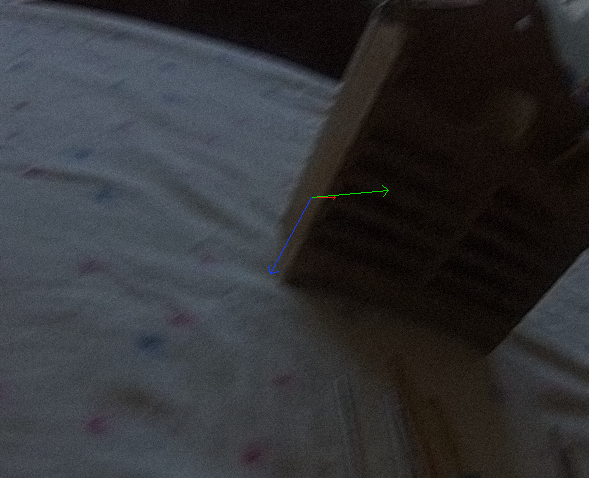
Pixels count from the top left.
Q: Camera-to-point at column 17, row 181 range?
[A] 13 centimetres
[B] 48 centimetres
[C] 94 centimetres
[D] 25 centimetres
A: D
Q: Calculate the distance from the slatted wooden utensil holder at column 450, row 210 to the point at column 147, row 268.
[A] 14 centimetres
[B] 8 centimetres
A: A
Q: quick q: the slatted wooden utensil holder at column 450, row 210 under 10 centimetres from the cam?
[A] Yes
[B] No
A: B
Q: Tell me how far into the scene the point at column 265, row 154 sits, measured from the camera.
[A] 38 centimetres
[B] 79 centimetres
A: A
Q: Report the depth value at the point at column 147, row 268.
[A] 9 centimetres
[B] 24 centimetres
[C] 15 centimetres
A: B
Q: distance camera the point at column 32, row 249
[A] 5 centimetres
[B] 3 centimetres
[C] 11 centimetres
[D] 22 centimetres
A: D
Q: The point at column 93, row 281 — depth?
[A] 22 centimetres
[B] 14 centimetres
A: A
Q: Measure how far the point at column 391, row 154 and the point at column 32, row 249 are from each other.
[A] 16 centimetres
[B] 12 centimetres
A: A
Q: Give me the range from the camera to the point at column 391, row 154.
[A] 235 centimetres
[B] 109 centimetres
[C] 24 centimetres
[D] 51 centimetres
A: C
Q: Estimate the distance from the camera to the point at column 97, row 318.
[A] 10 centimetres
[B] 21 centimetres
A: B
